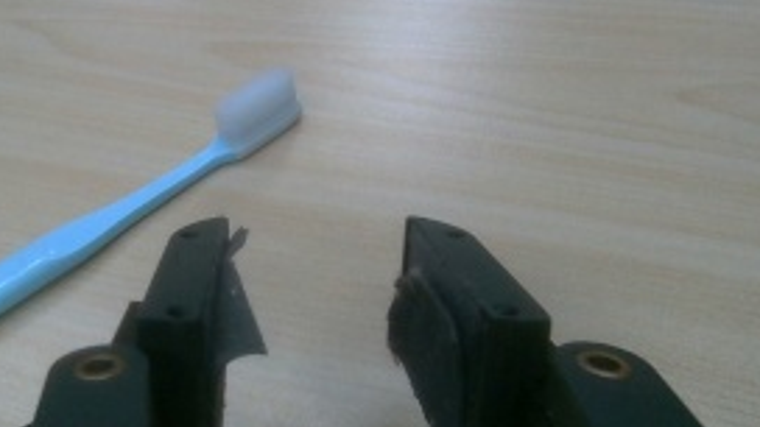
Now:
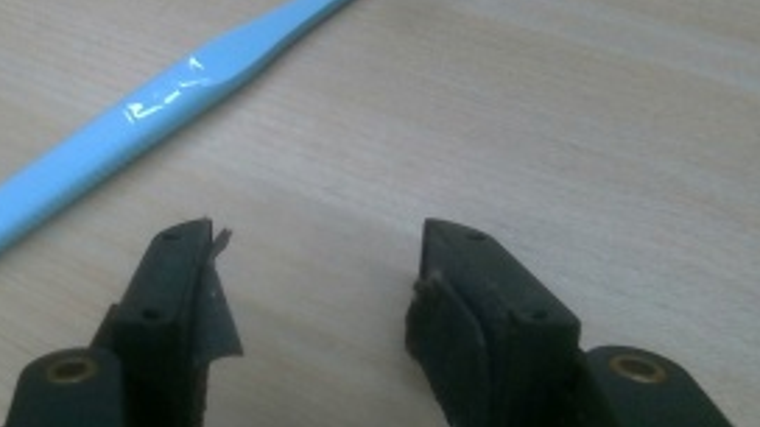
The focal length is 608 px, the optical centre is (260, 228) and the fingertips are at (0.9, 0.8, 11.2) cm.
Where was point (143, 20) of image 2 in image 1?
[8, 221]
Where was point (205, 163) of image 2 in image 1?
[50, 328]
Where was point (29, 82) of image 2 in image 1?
out of view
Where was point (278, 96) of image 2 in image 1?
[116, 269]
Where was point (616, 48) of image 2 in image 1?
[380, 211]
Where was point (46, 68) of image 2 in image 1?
out of view
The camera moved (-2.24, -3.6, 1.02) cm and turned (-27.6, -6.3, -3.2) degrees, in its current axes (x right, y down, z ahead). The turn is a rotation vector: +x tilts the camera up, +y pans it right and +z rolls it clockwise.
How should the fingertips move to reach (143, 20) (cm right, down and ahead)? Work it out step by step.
In image 1: (8, 221)
Lens distortion: small
Corrected for the turn = (8, 221) rotated by (27.6, 6.3, 3.2) degrees = (65, -106)
Shift in y = -106 − 20 = -126 px
Pixels from centre = -106 − 228 = -334 px
Depth = (focal length × move down − pixels from centre × move ahead) ÷ shift = (608 × (-3.6) − (-334) × 1.02) ÷ (-126) = (-2188.8 − (-340.68)) ÷ (-126) = -1848.12 ÷ (-126) = 14.7 cm
Right of the camera = (x − centre x) × depth ÷ focal length = (143 − 260) × 14.7 ÷ 608 = -2.8 cm
Down from the camera = (y − centre y) × depth ÷ focal length = (20 − 228) × 14.7 ÷ 608 = -5.0 cm
Offset = (right, down, depth) − fingertips = (-2.8, -5.0, 14.7) − (0.9, 0.8, 11.2) = (-3.7, -5.8, 3.5) cm
Is that point where the fingertips would close? no
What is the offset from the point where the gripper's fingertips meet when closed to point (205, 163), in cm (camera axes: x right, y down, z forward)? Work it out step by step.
In image 1: (50, 328)
Lens distortion: small
Corrected for the turn = (50, 328) rotated by (27.6, 6.3, 3.2) degrees = (119, 18)
Shift in y = 18 − 163 = -145 px
Pixels from centre = 18 − 228 = -210 px
Depth = (focal length × move down − pixels from centre × move ahead) ÷ shift = (608 × (-3.6) − (-210) × 1.02) ÷ (-145) = (-2188.8 − (-214.2)) ÷ (-145) = -1974.6 ÷ (-145) = 13.6 cm
Right of the camera = (x − centre x) × depth ÷ focal length = (205 − 260) × 13.6 ÷ 608 = -1.2 cm
Down from the camera = (y − centre y) × depth ÷ focal length = (163 − 228) × 13.6 ÷ 608 = -1.5 cm
Offset = (right, down, depth) − fingertips = (-1.2, -1.5, 13.6) − (0.9, 0.8, 11.2) = (-2.1, -2.3, 2.4) cm
Is that point where the fingertips would close? no
